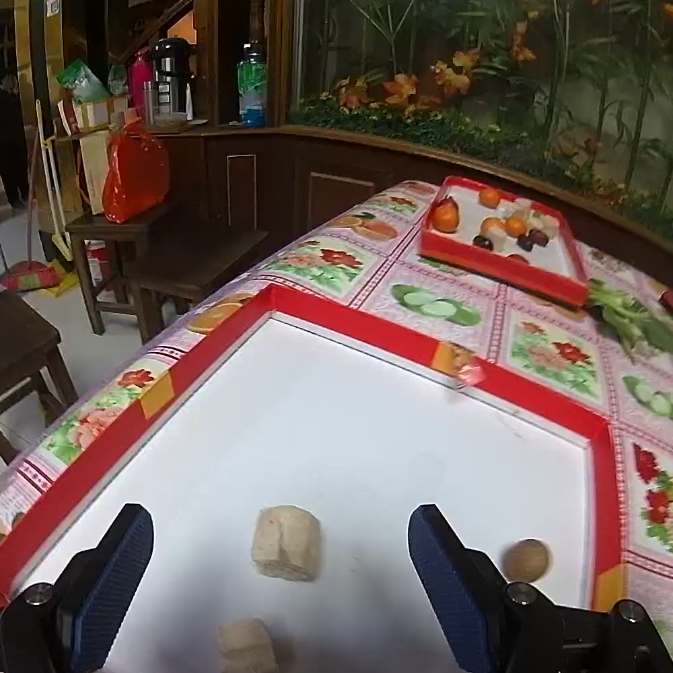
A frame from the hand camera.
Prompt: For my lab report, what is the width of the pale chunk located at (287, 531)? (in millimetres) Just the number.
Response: 23

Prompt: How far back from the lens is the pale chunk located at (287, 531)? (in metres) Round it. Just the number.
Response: 0.14

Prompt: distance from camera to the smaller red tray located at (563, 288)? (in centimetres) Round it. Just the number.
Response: 31

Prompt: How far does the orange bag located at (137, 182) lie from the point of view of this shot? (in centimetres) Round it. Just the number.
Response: 102

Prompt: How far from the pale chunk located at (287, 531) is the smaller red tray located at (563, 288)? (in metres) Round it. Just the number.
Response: 0.34

